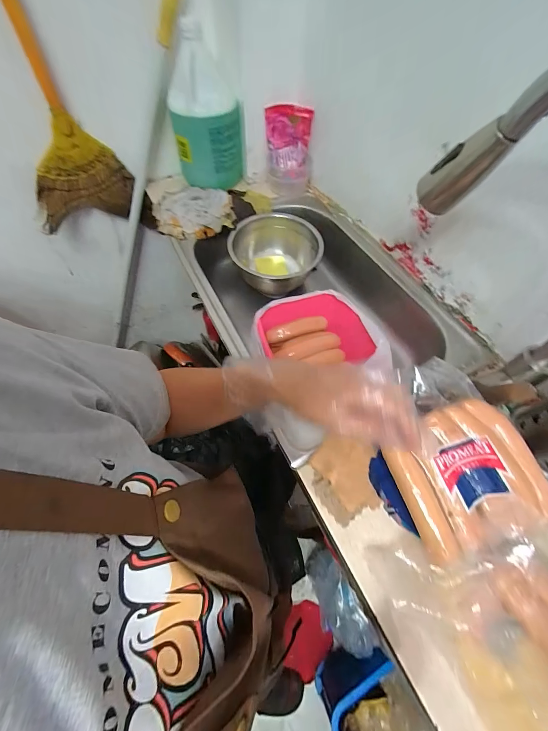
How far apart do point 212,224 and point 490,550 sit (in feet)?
2.371

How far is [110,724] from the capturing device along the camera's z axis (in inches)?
5.61

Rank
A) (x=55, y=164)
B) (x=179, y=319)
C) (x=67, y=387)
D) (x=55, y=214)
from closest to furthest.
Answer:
(x=67, y=387), (x=55, y=164), (x=55, y=214), (x=179, y=319)

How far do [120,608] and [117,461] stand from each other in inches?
3.39

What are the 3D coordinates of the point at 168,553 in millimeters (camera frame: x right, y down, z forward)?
(-76, 135, 210)

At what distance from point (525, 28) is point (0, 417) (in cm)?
68.0

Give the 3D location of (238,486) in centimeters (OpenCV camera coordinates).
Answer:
(-4.7, 15.8, 38.3)

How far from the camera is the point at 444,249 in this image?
1.621ft

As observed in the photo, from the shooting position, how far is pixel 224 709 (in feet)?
0.655

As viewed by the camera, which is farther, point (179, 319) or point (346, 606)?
point (179, 319)

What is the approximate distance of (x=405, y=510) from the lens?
1.217 feet

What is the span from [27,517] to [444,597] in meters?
0.393

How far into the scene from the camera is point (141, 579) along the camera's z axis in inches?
7.44

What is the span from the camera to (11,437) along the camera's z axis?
156 millimetres

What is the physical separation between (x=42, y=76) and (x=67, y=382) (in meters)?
0.674

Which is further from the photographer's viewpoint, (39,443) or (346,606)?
(346,606)

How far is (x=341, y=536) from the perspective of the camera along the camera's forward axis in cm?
36.5

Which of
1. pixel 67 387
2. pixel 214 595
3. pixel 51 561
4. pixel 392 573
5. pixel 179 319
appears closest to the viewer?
pixel 51 561

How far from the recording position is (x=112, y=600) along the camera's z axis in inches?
6.71

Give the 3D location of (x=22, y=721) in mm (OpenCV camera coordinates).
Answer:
(-103, 146, 120)

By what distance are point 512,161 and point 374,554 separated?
497mm

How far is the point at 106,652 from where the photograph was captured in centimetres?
15.9

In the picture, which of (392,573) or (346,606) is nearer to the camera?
(392,573)
